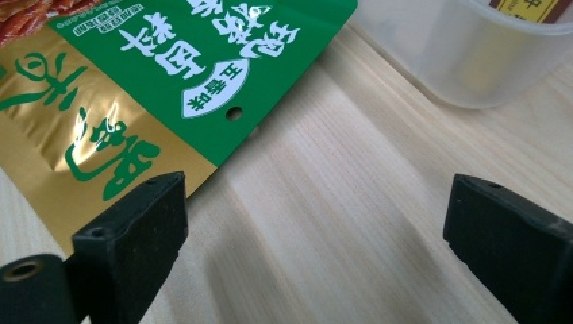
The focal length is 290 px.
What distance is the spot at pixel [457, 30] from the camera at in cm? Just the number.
10.1
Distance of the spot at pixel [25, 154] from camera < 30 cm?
yes
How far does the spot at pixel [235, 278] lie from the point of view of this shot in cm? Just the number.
10.5
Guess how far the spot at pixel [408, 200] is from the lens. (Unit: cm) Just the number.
11.7
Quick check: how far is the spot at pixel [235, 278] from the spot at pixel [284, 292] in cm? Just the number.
1.8
